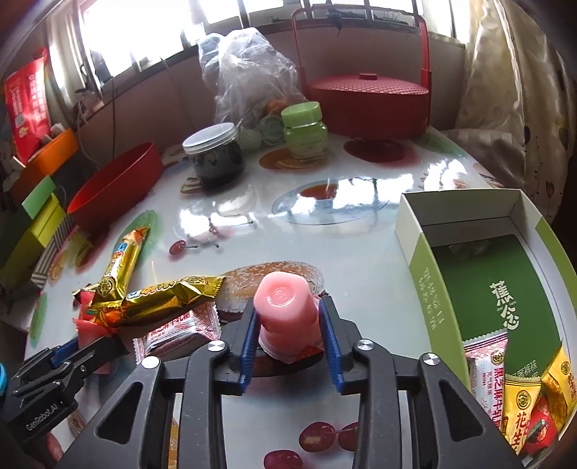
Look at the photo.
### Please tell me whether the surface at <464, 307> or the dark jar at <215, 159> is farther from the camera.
The dark jar at <215, 159>

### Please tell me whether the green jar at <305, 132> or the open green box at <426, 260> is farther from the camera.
The green jar

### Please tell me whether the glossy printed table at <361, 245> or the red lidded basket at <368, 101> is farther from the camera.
The red lidded basket

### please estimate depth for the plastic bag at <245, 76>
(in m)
Roughly 0.251 m

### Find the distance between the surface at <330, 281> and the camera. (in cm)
Roughly 14.6 cm

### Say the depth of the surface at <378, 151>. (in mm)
Roughly 252 mm

